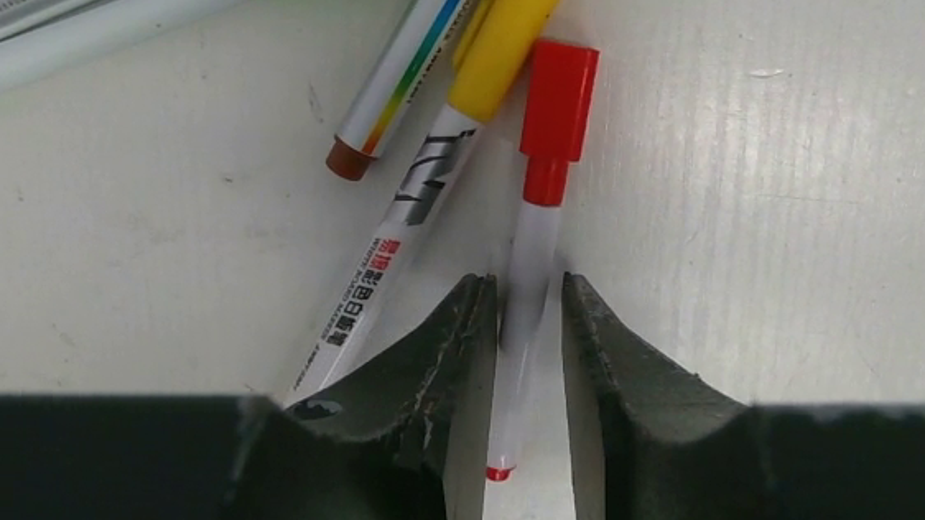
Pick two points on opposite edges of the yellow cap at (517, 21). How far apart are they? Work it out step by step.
Physical size ≈ 1.4 cm
Opposite edges: (481, 1), (538, 33)
Size in pixels = √((538 − 481)² + (33 − 1)²) = 65 px
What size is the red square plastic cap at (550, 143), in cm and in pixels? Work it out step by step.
Physical size ≈ 3.4 cm
Opposite edges: (539, 205), (568, 44)
Size in pixels = √((568 − 539)² + (205 − 44)²) = 164 px
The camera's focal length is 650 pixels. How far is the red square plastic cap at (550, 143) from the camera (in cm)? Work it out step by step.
Depth = focal length × physical size ÷ size in pixels = 650 × 3.4 ÷ 164 = 13.5 cm
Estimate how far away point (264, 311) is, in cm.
15.7
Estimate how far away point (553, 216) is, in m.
0.141
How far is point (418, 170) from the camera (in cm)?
13.8
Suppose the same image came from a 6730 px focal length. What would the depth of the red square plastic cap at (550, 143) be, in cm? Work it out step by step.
Depth = focal length × physical size ÷ size in pixels = 6730 × 3.4 ÷ 164 = 139.5 cm
